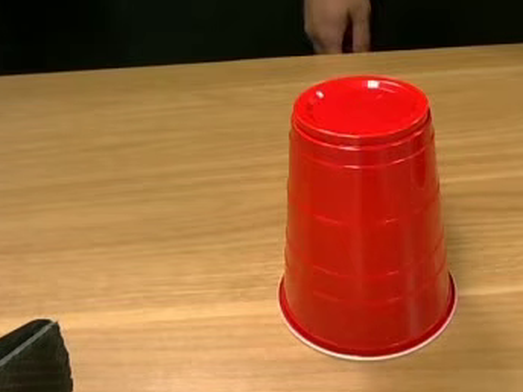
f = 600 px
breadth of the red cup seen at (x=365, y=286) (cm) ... 7
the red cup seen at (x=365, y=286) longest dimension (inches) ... 5
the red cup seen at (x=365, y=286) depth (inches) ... 10
